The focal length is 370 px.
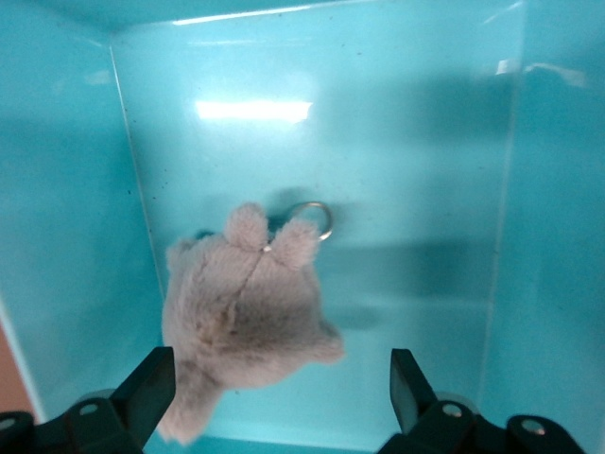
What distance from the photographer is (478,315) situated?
0.225m

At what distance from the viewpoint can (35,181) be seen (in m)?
0.165

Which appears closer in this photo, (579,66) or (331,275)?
(579,66)

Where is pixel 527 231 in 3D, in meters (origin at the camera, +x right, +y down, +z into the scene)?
(0.110, 0.000, 0.181)

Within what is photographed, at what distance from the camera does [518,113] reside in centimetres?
18.5

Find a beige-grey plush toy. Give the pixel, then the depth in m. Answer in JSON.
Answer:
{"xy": [245, 312], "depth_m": 0.170}

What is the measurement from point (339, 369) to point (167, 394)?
14.1 cm

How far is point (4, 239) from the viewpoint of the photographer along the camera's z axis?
0.500 ft

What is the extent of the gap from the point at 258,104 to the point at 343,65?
5.1cm

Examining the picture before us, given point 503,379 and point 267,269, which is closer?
point 267,269

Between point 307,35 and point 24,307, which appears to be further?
point 307,35

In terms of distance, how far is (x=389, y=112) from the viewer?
197 mm

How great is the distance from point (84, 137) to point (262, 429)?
0.242m

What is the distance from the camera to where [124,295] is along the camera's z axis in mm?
222

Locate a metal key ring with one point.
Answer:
[316, 218]

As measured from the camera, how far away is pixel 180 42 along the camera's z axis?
201 millimetres

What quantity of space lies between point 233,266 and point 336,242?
7.4 cm

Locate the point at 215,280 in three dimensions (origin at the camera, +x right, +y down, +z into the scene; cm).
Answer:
(-4.3, 2.3, 17.4)

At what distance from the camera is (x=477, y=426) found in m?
0.101
